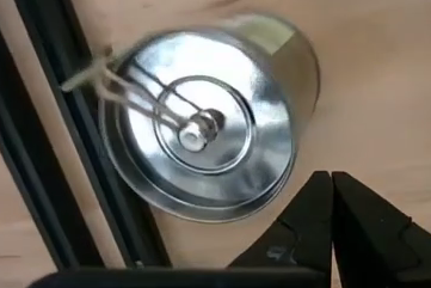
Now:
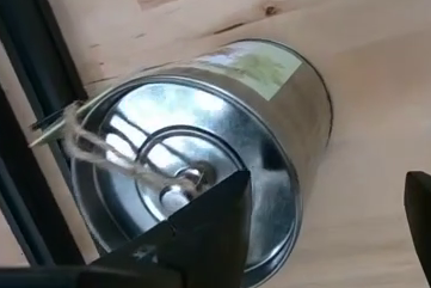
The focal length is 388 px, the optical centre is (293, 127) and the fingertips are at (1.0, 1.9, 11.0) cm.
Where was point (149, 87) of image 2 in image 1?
[170, 39]
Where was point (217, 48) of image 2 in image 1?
[219, 17]
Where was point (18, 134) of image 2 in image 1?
[25, 97]
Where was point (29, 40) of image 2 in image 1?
[40, 5]
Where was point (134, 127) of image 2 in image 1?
[151, 78]
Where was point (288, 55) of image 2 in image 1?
[282, 26]
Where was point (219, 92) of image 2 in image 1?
[233, 46]
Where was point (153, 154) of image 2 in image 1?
[168, 101]
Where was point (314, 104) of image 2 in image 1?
[305, 69]
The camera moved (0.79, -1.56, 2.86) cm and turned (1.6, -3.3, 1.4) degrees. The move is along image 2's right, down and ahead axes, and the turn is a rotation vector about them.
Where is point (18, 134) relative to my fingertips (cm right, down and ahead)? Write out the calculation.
Match in image 1: (25, 97)
Lens distortion: small
Without the rotation = (25, 97) rotated by (-1.6, 3.3, -1.4) degrees = (57, 115)
Parallax in x = 57 - 18 = 39 px
Pixels from centre = 57 - 293 = -236 px
Depth = (focal length * move right - pixels from centre * move ahead) / parallax = (388 * 0.79 - (-236) * 2.86) / 39 = (306.52 - (-674.96)) / 39 = 981.48 / 39 = 25.2 cm
Right of the camera ≈ -18.1 cm
Down from the camera ≈ 0.4 cm
From the fingertips = (right, down, depth) - fingertips = (-18.1, 0.4, 25.2) - (1.0, 1.9, 11.0) = (-19.1, -1.5, 14.2) cm
Between the fingers? no
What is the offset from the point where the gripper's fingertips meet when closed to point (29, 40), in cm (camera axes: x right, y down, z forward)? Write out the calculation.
Match in image 1: (40, 5)
Lens distortion: small
Without the rotation = (40, 5) rotated by (-1.6, 3.3, -1.4) degrees = (70, 26)
Parallax in x = 70 - 29 = 41 px
Pixels from centre = 70 - 293 = -223 px
Depth = (focal length * move right - pixels from centre * move ahead) / parallax = (388 * 0.79 - (-223) * 2.86) / 41 = (306.52 - (-637.78)) / 41 = 944.3 / 41 = 23.0 cm
Right of the camera ≈ -15.9 cm
Down from the camera ≈ -5.3 cm
From the fingertips = (right, down, depth) - fingertips = (-15.9, -5.3, 23.0) - (1.0, 1.9, 11.0) = (-16.9, -7.2, 12.0) cm
Between the fingers? no
